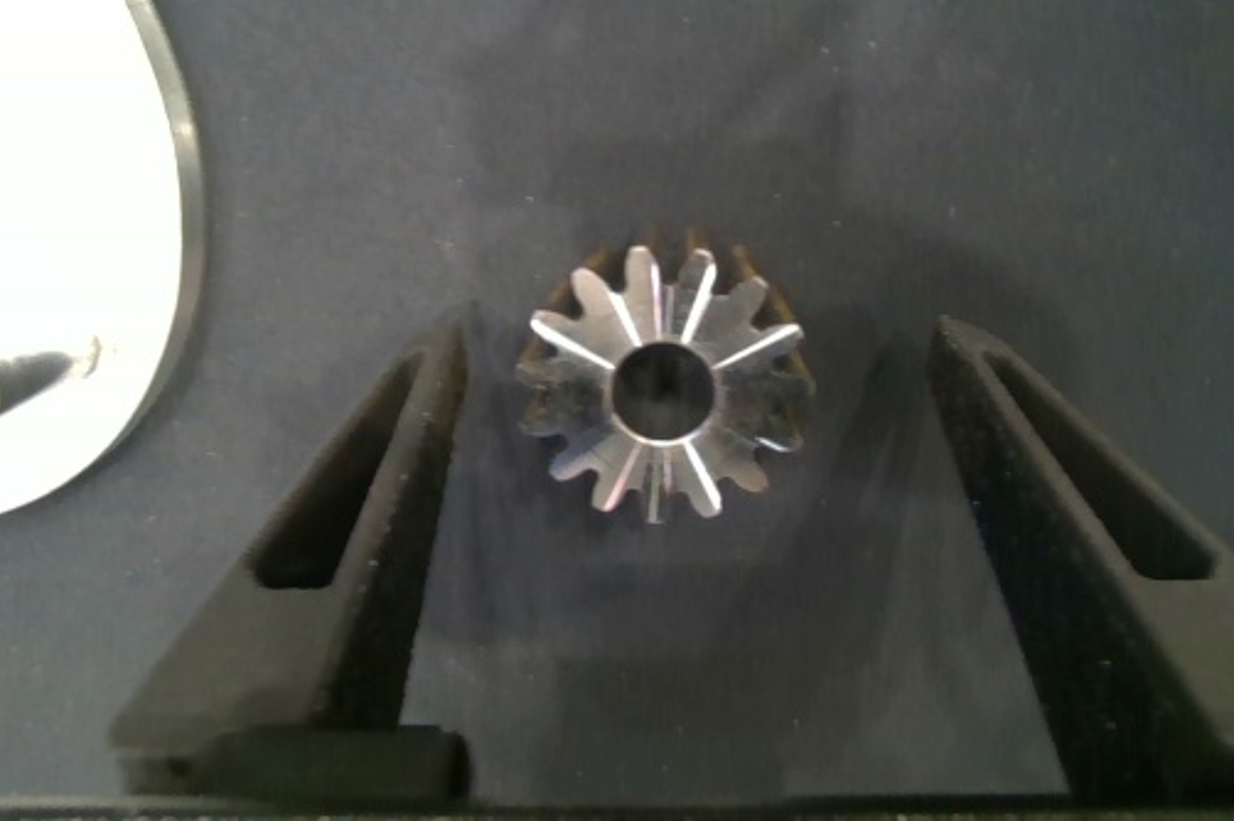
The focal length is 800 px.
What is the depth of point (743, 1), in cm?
11.9
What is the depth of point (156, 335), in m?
0.135
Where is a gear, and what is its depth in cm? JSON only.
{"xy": [669, 394], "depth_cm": 12.6}
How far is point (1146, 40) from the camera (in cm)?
11.8
